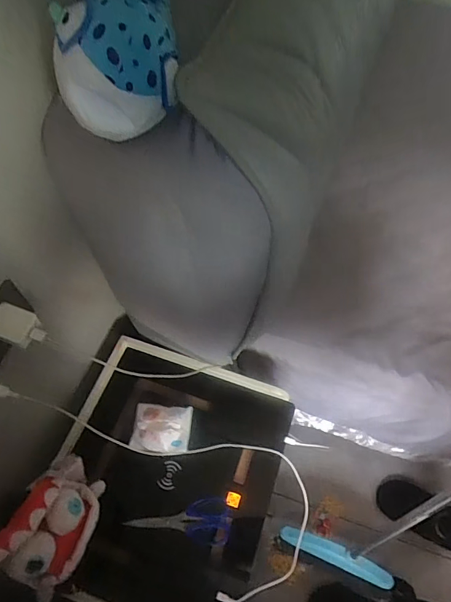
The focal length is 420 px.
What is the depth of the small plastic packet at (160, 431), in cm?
78.3
